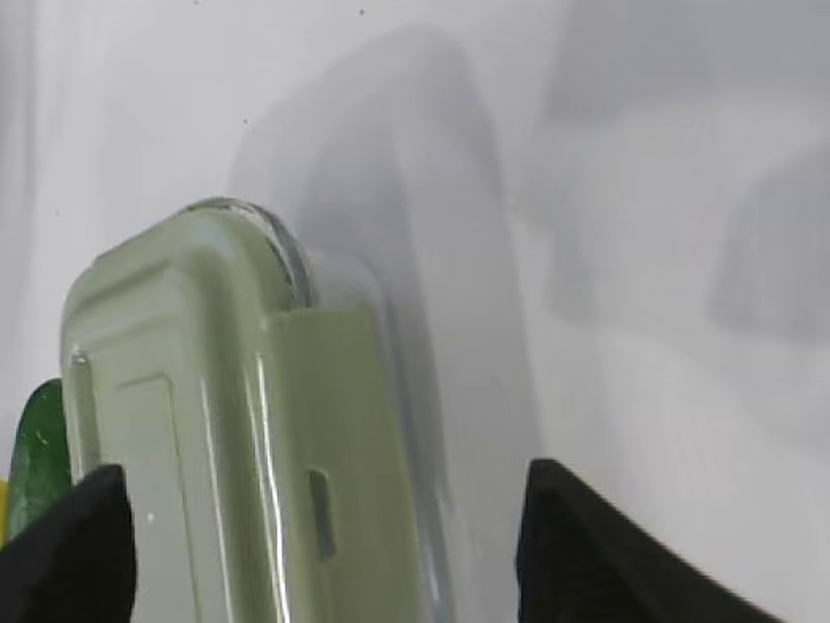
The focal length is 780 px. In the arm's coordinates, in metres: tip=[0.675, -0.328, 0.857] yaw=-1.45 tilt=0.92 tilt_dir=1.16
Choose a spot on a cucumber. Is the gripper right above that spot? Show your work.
Cucumber: pixel (41, 463)
Going straight down, the gripper lands at: (576, 460)
Error right in the image ≈ -0.225 m
Error up in the image ≈ -0.023 m
Image right, in the arm's axes = (cos(yaw), sin(yaw)) = (cos(-1.45), sin(-1.45)) = (0.121, -0.993)
Image up, in the arm's axes = (-sin(yaw), cos(yaw)) = (0.993, 0.121)
Move = error right × image right + error up × image up = -0.225 × (0.121, -0.993) + (-0.023) × (0.993, 0.121) = (-0.050, 0.221) m
Goal = tip + move = (0.675, -0.328) + (-0.050, 0.221) = (0.625, -0.107) m
Distance to move = √((-0.050)² + 0.221²) = 0.227 m
Lined up (within 0.02 m)? 0.227 ≥ 0.02, so no
